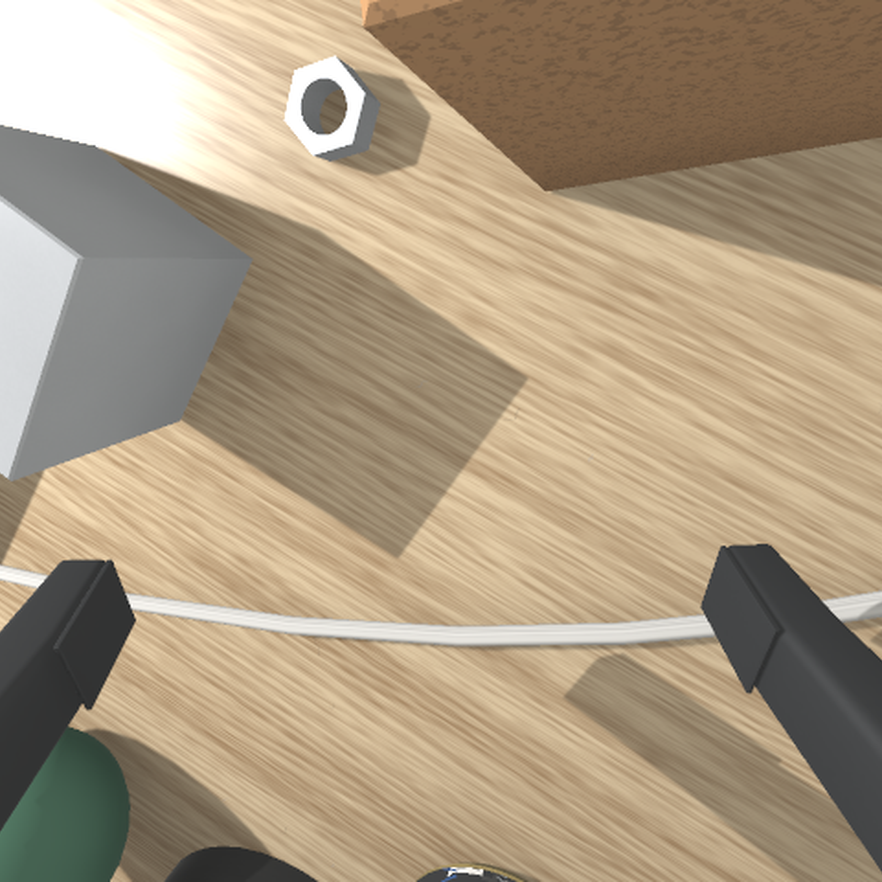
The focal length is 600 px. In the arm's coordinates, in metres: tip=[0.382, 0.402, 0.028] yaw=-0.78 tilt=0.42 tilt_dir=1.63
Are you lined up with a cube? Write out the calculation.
Cube: at (24, 285)
Spot straight below the gripper: (473, 497)
Error right in the picture ≈ -0.068 m
Error up in the picture ≈ 0.051 m
Picture right, in the arm's axes = (cos(yaw), sin(yaw)) = (cos(-0.78), sin(-0.78)) = (0.711, -0.703)
Picture up, in the arm's axes = (-sin(yaw), cos(yaw)) = (0.703, 0.711)
Move = error right · picture right + error up · picture up = -0.068 · (0.711, -0.703) + 0.051 · (0.703, 0.711) = (-0.012, 0.084) m
Goal = tip + move = (0.382, 0.402) + (-0.012, 0.084) = (0.370, 0.486) m
Length of the move = √((-0.012)² + 0.084²) = 0.085 m
Lined up (within 0.02 m)? 0.085 ≥ 0.02, so no
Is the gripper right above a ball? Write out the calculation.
Ball: at (65, 820)
Spot straight below the gripper: (473, 497)
Error right in the picture ≈ -0.112 m
Error up in the picture ≈ -0.099 m
Picture right, in the arm's axes = (cos(yaw), sin(yaw)) = (cos(-0.78), sin(-0.78)) = (0.711, -0.703)
Picture up, in the arm's axes = (-sin(yaw), cos(yaw)) = (0.703, 0.711)
Move = error right · picture right + error up · picture up = -0.112 · (0.711, -0.703) + (-0.099) · (0.703, 0.711) = (-0.149, 0.008) m
Goal = tip + move = (0.382, 0.402) + (-0.149, 0.008) = (0.233, 0.410) m
Length of the move = √((-0.149)² + 0.008²) = 0.149 m
Lined up (within 0.02 m)? 0.149 ≥ 0.02, so no
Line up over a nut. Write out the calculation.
Nut: at (313, 100)
Spot straight below the gripper: (473, 497)
Error right in the picture ≈ -0.033 m
Error up in the picture ≈ 0.086 m
Picture right, in the arm's axes = (cos(yaw), sin(yaw)) = (cos(-0.78), sin(-0.78)) = (0.711, -0.703)
Picture up, in the arm's axes = (-sin(yaw), cos(yaw)) = (0.703, 0.711)
Move = error right · picture right + error up · picture up = -0.033 · (0.711, -0.703) + 0.086 · (0.703, 0.711) = (0.037, 0.084) m
Goal = tip + move = (0.382, 0.402) + (0.037, 0.084) = (0.419, 0.486) m
Length of the move = √(0.037² + 0.084²) = 0.092 m
Lined up before moving (within 0.02 m)? 0.092 ≥ 0.02, so no
